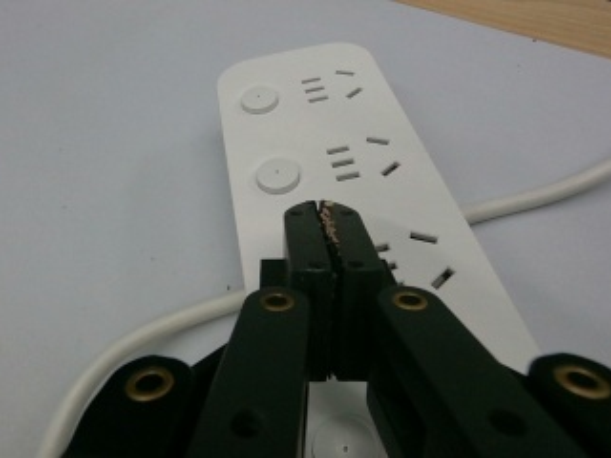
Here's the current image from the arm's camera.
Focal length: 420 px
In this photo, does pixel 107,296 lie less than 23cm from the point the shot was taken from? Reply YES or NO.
YES
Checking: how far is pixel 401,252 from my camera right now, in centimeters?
Looks like 11.6cm.
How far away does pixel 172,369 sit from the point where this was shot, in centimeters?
Its depth is about 6.1cm.
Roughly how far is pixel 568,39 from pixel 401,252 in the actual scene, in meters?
That's roughly 0.241m.
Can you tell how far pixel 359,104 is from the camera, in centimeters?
Roughly 15.9cm.
